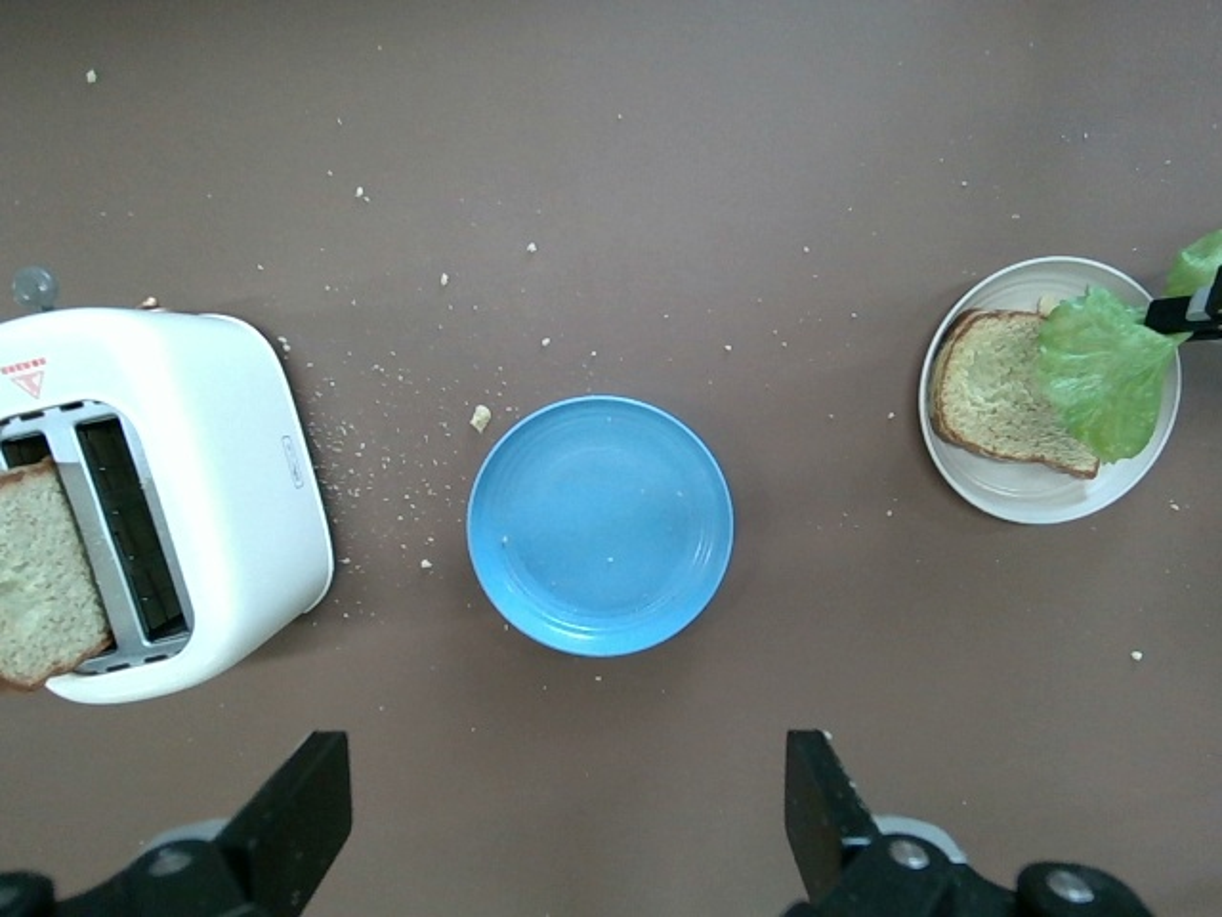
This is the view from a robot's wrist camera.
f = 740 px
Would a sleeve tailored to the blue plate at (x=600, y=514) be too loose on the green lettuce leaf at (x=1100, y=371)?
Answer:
yes
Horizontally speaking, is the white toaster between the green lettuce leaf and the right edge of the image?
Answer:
no
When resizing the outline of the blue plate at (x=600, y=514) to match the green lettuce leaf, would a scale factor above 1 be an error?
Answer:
yes
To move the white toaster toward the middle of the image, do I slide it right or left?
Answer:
right
